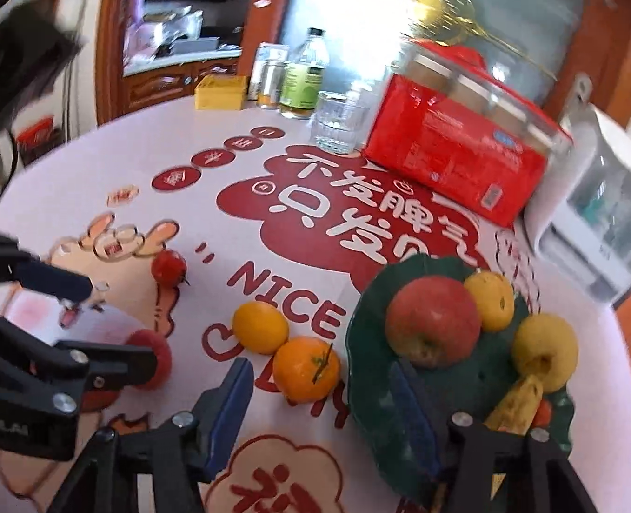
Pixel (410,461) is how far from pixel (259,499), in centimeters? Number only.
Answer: 8.7
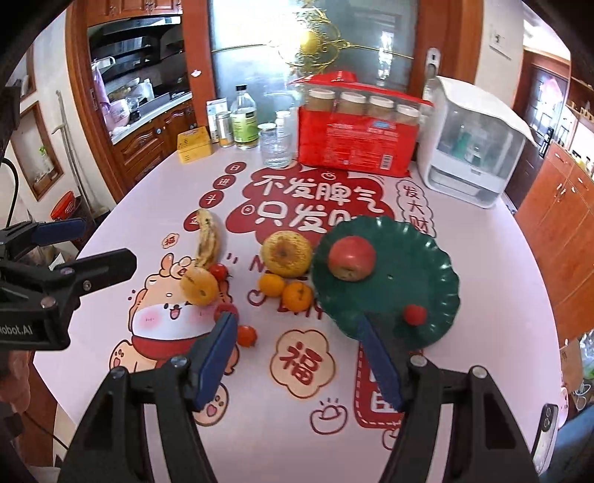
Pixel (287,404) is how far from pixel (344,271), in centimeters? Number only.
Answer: 18.4
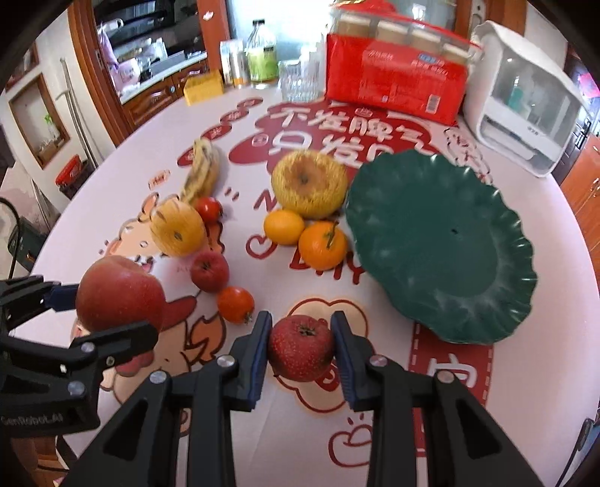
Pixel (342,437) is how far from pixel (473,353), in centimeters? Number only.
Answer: 13.5
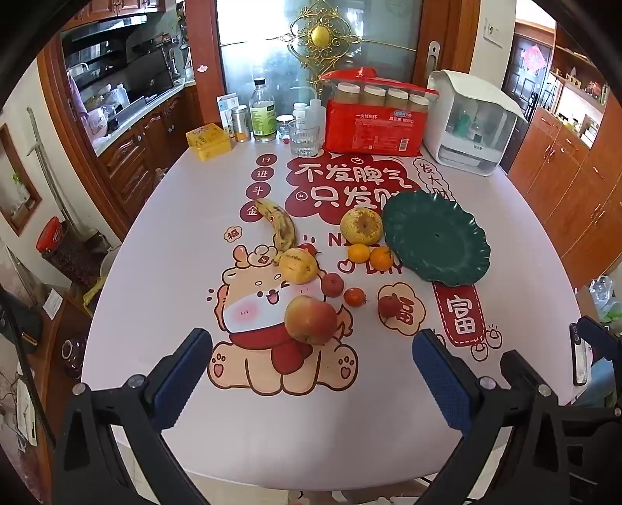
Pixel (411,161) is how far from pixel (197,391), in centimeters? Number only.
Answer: 72.2
